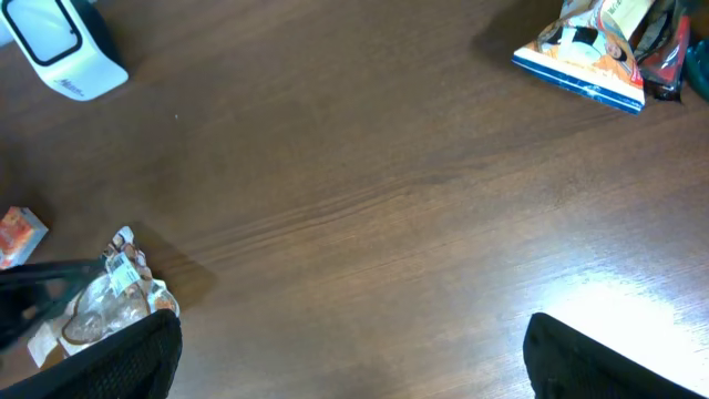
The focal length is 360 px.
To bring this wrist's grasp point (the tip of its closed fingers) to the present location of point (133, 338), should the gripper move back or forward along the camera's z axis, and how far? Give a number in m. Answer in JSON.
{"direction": "back", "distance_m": 0.019}

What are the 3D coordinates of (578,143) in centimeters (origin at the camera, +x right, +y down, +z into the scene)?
(27.1, -6.6, 42.5)

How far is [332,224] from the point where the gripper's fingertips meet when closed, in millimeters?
366

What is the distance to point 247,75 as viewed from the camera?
0.485m

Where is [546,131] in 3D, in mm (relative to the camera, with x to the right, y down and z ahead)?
(235, -81, 431)

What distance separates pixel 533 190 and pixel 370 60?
0.849 ft

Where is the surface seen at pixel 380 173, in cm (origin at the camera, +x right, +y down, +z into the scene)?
(3.7, -3.2, 45.5)

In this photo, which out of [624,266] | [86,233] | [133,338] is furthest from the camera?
[86,233]

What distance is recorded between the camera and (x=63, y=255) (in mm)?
512

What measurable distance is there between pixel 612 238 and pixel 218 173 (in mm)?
495

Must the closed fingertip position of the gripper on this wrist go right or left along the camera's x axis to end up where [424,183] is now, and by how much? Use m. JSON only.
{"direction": "right", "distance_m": 0.091}

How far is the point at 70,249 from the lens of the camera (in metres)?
0.511

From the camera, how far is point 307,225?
46.5 cm

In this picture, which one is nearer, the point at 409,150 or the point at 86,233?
the point at 409,150

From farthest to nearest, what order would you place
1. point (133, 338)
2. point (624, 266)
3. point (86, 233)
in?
1. point (86, 233)
2. point (624, 266)
3. point (133, 338)

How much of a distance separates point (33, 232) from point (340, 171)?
43.6 cm

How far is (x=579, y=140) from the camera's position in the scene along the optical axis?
42.5cm

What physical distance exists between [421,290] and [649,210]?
27.9 centimetres

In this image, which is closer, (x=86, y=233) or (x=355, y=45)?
(x=355, y=45)

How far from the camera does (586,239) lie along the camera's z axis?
41.9 cm

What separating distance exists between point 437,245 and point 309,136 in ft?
0.698

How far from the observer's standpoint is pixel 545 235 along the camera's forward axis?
1.397 ft

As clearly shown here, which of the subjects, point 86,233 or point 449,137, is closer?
point 449,137

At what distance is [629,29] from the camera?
41.2 centimetres

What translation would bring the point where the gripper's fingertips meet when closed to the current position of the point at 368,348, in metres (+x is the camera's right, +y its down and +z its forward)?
(0.021, 0.152, 0.353)

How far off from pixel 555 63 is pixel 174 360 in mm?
421

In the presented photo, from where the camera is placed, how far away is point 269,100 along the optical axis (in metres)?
0.479
